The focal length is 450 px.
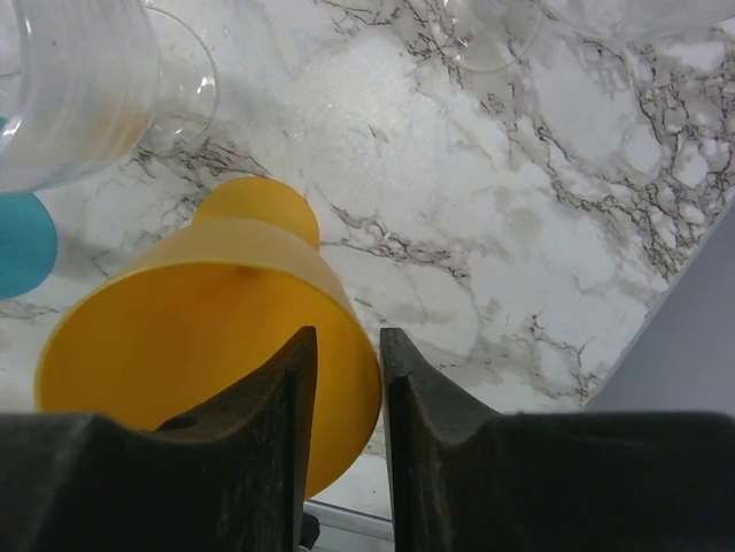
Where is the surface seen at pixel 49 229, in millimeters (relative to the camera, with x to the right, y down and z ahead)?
(-176, -27, 246)

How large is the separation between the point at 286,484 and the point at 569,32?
0.284m

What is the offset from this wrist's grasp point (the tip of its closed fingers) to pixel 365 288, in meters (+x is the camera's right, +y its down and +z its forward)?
(0.004, -0.012, 0.143)

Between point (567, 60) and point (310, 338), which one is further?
point (567, 60)

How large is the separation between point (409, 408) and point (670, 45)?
0.308 meters

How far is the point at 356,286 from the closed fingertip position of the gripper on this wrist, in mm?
142

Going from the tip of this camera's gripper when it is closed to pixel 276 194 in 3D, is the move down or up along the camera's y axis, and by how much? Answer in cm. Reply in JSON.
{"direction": "up", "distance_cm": 6.6}

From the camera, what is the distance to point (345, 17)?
0.237 metres

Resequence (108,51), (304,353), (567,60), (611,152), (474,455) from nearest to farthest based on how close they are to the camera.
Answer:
(474,455)
(304,353)
(108,51)
(567,60)
(611,152)

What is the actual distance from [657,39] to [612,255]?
137 mm

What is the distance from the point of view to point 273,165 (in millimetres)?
256

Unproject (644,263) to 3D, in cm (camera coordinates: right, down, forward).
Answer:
(19.9, -1.0, 32.3)

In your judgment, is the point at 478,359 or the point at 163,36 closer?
the point at 163,36

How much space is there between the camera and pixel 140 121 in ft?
0.775

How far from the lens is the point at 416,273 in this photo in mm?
294

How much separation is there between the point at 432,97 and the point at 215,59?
12.0cm

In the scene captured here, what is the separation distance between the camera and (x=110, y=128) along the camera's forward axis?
0.235 m

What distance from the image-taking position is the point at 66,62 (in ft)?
0.728

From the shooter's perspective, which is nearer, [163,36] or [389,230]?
[163,36]

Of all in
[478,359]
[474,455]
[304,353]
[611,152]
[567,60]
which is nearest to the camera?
[474,455]

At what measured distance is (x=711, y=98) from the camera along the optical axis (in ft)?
0.950

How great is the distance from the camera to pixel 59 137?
23.2 cm

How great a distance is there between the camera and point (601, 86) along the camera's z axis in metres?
0.274

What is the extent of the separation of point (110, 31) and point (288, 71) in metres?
0.088

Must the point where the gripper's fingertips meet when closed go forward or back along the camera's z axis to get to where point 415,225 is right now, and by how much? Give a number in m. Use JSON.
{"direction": "forward", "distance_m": 0.134}

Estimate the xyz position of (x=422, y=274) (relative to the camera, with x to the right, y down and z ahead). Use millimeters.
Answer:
(34, -3, 296)

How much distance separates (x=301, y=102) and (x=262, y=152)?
3.5cm
